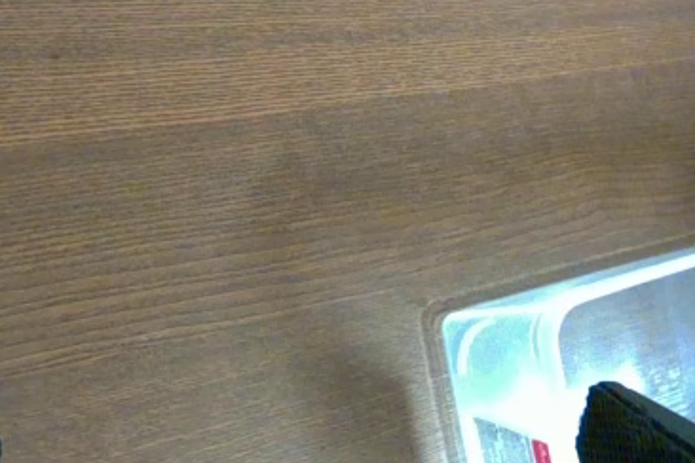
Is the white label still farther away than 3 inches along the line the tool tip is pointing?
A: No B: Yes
B
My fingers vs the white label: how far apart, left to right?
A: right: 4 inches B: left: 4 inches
A
